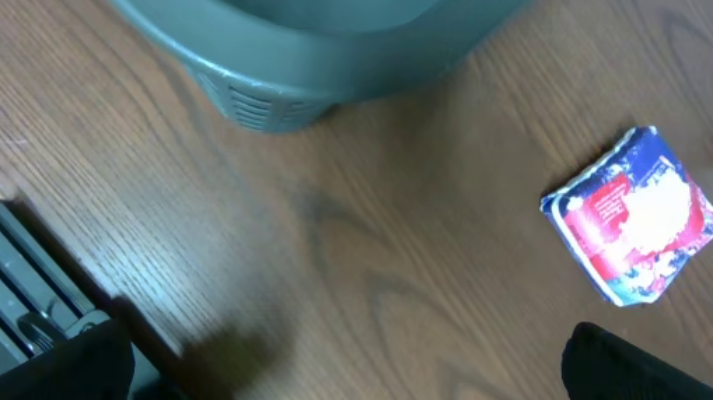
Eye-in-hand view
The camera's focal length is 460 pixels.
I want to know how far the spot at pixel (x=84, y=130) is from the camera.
It's roughly 0.362 metres from the lens.

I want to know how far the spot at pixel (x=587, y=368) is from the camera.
It's roughly 0.089 metres from the lens.

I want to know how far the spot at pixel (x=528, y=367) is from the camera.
It's roughly 0.437 metres from the lens.

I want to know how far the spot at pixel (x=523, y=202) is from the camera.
It's roughly 0.454 metres from the lens.

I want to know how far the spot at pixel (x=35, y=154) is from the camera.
It's roughly 0.352 metres from the lens.

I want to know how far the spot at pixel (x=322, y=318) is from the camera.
It's roughly 0.395 metres from the lens.

